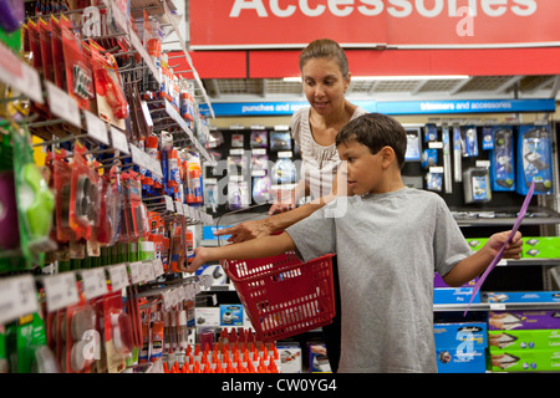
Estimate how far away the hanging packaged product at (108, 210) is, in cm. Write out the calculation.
Edge pixels: (110, 182), (106, 246)
Physical size ≈ 18.5 cm
Size in pixels = sqrt((110 - 106)^2 + (246 - 182)^2) = 64 px
Focal length ≈ 490 px
Distance = focal length * physical size / size in pixels = 490 * 18.5 / 64 = 141.6 cm
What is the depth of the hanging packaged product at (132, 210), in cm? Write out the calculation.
Edge pixels: (132, 171), (132, 240)
Physical size ≈ 22.8 cm
Size in pixels = 240 - 171 = 69 px
Distance = focal length * physical size / size in pixels = 490 * 22.8 / 69 = 161.9 cm
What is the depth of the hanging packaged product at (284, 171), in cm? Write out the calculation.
Edge pixels: (283, 158), (283, 184)
Physical size ≈ 26.1 cm
Size in pixels = 184 - 158 = 26 px
Distance = focal length * physical size / size in pixels = 490 * 26.1 / 26 = 491.9 cm
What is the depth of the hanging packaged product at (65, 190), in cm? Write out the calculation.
Edge pixels: (59, 149), (66, 242)
Physical size ≈ 22.0 cm
Size in pixels = sqrt((66 - 59)^2 + (242 - 149)^2) = 93 px
Distance = focal length * physical size / size in pixels = 490 * 22.0 / 93 = 115.9 cm
